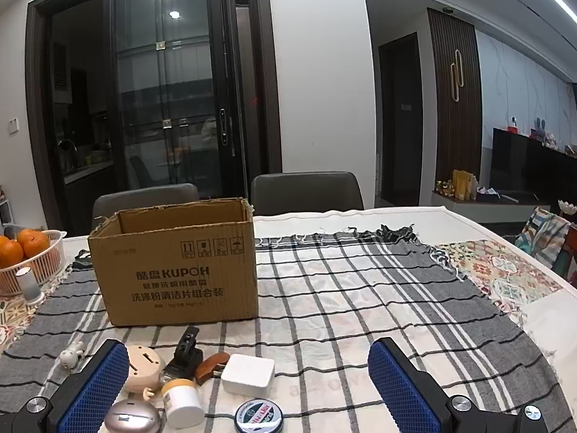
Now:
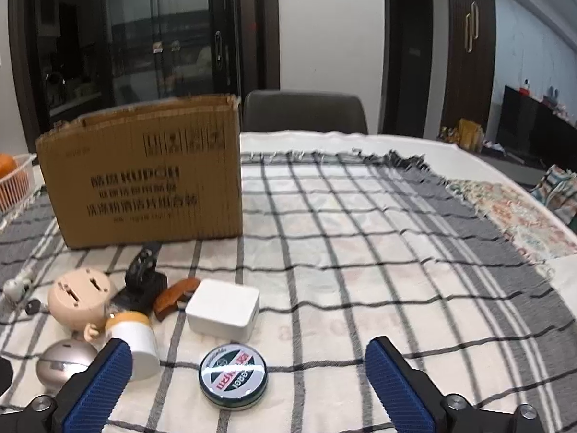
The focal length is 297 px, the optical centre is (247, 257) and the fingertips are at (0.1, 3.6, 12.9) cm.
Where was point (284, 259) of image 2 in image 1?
[292, 335]
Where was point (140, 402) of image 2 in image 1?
out of view
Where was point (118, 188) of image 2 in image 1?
[159, 282]
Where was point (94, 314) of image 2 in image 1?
[150, 380]
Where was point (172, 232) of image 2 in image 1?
[203, 316]
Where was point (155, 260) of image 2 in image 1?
[195, 340]
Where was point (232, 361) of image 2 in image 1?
[257, 411]
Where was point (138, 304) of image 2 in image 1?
[185, 373]
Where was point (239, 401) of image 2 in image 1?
out of view
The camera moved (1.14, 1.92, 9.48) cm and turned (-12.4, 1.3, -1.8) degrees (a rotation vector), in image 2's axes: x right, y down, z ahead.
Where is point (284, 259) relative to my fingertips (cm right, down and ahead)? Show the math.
Match in image 1: (292, 335)
Lens distortion: too large to triangulate
Depth ≈ 31.5 cm
Right of the camera = (x - centre x) × depth / focal length = (284 - 247) × 31.5 / 297 = 3.9 cm
Down from the camera = (y - centre y) × depth / focal length = (259 - 257) × 31.5 / 297 = 0.2 cm
From the fingertips = (right, down, depth) - fingertips = (3.9, 0.2, 31.5) - (0.1, 3.6, 12.9) = (3.8, -3.4, 18.6) cm
Between the fingers? no
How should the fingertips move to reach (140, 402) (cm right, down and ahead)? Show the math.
Match in image 1: out of view, so can't triangulate
Depth ≈ 19.0 cm
Right of the camera ≈ -7.9 cm
Down from the camera ≈ 10.8 cm
From the fingertips = (right, down, depth) - fingertips = (-7.9, 10.8, 19.0) - (0.1, 3.6, 12.9) = (-8.0, 7.2, 6.1) cm
Between the fingers? no
